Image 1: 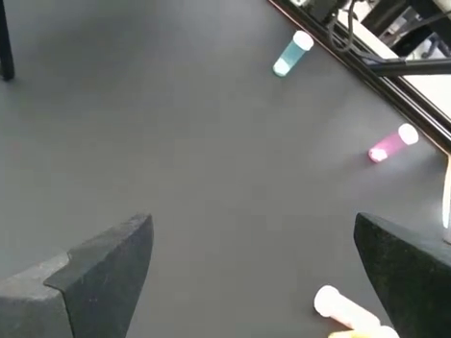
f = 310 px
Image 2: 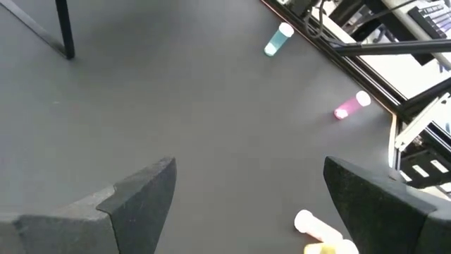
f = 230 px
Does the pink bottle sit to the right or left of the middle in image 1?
right
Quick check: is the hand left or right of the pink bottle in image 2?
left
